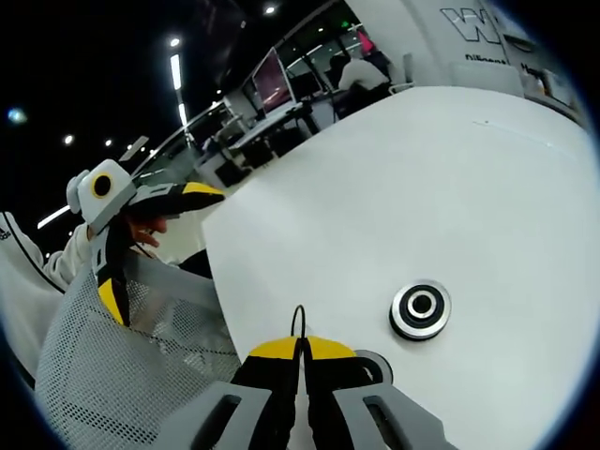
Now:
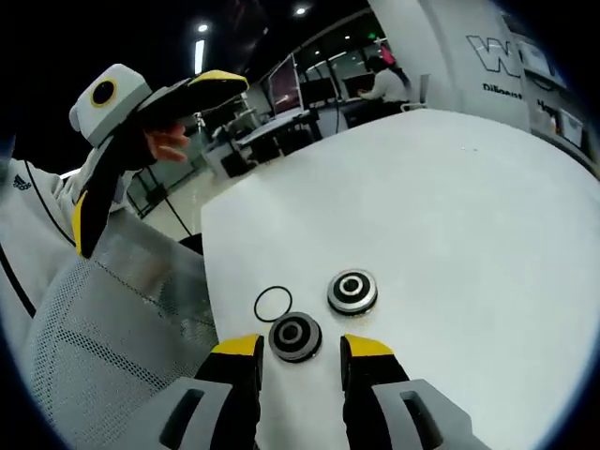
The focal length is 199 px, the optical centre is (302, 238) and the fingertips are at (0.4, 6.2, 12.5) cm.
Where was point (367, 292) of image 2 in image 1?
[443, 311]
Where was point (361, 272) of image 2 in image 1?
[428, 283]
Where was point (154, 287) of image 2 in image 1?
[158, 324]
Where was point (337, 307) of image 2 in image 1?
[405, 333]
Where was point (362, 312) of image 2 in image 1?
[434, 336]
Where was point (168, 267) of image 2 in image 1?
[171, 299]
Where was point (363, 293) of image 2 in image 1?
[438, 313]
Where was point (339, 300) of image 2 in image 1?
[409, 324]
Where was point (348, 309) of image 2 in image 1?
[420, 336]
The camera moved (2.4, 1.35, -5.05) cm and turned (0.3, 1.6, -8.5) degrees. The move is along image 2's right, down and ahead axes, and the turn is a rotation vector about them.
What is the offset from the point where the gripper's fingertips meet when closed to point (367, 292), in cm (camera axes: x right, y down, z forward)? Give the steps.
Same point in image 1: (443, 311)
Lens distortion: too large to triangulate
Depth ≈ 14.7 cm
Right of the camera ≈ 5.2 cm
Down from the camera ≈ 4.3 cm
Offset = (right, down, depth) - fingertips = (5.2, 4.3, 14.7) - (0.4, 6.2, 12.5) = (4.8, -1.9, 2.2) cm
Between the fingers? no
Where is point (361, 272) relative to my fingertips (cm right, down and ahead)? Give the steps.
Same point in image 1: (428, 283)
Lens distortion: too large to triangulate
Depth ≈ 16.2 cm
Right of the camera ≈ 5.0 cm
Down from the camera ≈ 2.8 cm
Offset = (right, down, depth) - fingertips = (5.0, 2.8, 16.2) - (0.4, 6.2, 12.5) = (4.6, -3.4, 3.7) cm
Between the fingers? no
